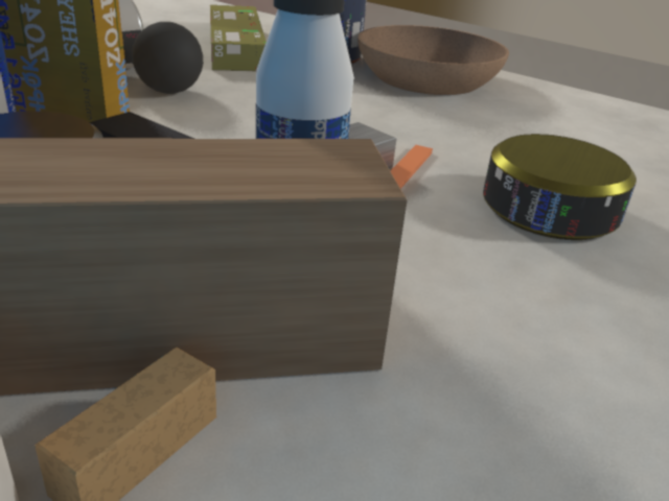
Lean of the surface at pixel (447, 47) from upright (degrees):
32
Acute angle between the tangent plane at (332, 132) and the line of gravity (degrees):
0
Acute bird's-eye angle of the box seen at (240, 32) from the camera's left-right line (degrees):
80
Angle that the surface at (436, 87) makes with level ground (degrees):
48
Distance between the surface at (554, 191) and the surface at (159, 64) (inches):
12.4
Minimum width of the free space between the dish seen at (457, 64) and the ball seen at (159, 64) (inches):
5.9
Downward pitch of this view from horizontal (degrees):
32
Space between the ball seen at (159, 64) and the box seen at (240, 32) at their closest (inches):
1.8
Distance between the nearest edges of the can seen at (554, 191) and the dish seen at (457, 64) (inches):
6.1
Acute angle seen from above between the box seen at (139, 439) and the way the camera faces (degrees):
31
